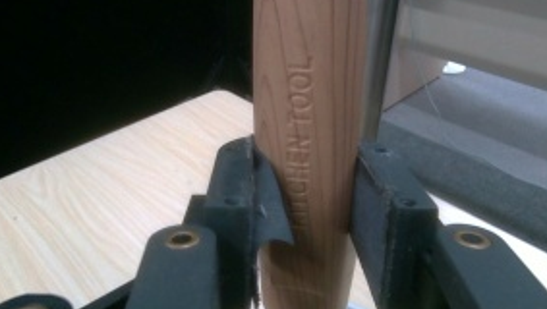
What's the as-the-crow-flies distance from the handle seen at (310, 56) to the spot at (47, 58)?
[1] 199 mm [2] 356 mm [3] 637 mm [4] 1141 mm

4

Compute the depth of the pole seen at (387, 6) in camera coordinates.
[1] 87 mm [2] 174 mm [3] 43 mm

2

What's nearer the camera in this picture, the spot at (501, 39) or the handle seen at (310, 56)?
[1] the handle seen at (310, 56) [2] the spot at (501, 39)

1

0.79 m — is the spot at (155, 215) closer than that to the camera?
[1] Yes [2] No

1

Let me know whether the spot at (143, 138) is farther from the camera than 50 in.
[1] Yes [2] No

2

